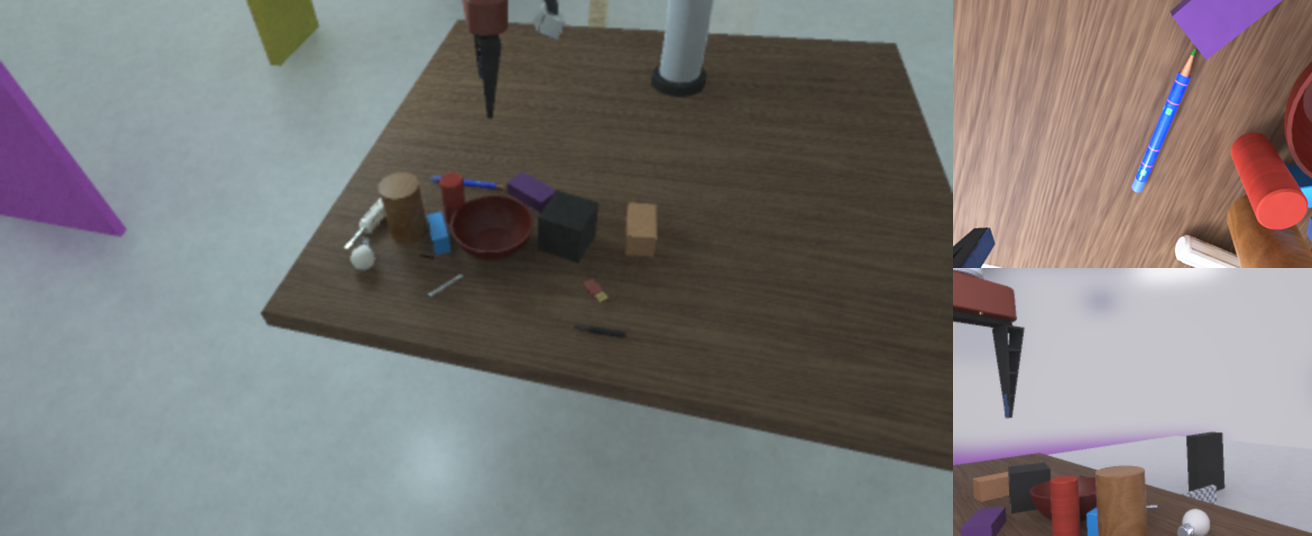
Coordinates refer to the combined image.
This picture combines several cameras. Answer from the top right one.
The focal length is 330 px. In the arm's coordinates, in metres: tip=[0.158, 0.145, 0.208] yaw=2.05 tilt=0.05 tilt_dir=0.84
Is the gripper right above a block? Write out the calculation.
Block: pixel (1224, 12)
Where the gripper would land: (1150, 80)
Error right in the picture: about 0.044 m
Error up in the picture: about 0.047 m
Picture right, in the arm's axes = (cos(yaw), sin(yaw)) = (cos(2.05), sin(2.05)) = (-0.461, 0.887)
Picture up, in the arm's axes = (-sin(yaw), cos(yaw)) = (-0.887, -0.461)
Move = error right * picture right + error up * picture up = 0.044 * (-0.461, 0.887) + 0.047 * (-0.887, -0.461) = (-0.062, 0.017) m
New position = tip + move = (0.158, 0.145) + (-0.062, 0.017) = (0.096, 0.162) m
Length of the move = sqrt((-0.062)^2 + 0.017^2) = 0.064 m
Lined up (within 0.02 m)? 0.064 >= 0.02, so no
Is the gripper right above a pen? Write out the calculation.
Pen: pixel (1163, 124)
Where the gripper would land: (1150, 80)
Error right in the picture: about 0.008 m
Error up in the picture: about -0.029 m
Picture right, in the arm's axes = (cos(yaw), sin(yaw)) = (cos(2.05), sin(2.05)) = (-0.461, 0.887)
Picture up, in the arm's axes = (-sin(yaw), cos(yaw)) = (-0.887, -0.461)
Move = error right * picture right + error up * picture up = 0.008 * (-0.461, 0.887) + (-0.029) * (-0.887, -0.461) = (0.022, 0.020) m
New position = tip + move = (0.158, 0.145) + (0.022, 0.020) = (0.180, 0.165) m
Length of the move = sqrt(0.022^2 + 0.020^2) = 0.030 m
Lined up (within 0.02 m)? 0.030 >= 0.02, so no
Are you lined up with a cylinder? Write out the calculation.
Cylinder: pixel (1268, 182)
Where the gripper would land: (1150, 80)
Error right in the picture: about 0.068 m
Error up in the picture: about -0.044 m
Picture right, in the arm's axes = (cos(yaw), sin(yaw)) = (cos(2.05), sin(2.05)) = (-0.461, 0.887)
Picture up, in the arm's axes = (-sin(yaw), cos(yaw)) = (-0.887, -0.461)
Move = error right * picture right + error up * picture up = 0.068 * (-0.461, 0.887) + (-0.044) * (-0.887, -0.461) = (0.008, 0.081) m
New position = tip + move = (0.158, 0.145) + (0.008, 0.081) = (0.166, 0.226) m
Length of the move = sqrt(0.008^2 + 0.081^2) = 0.081 m
Lined up (within 0.02 m)? 0.081 >= 0.02, so no
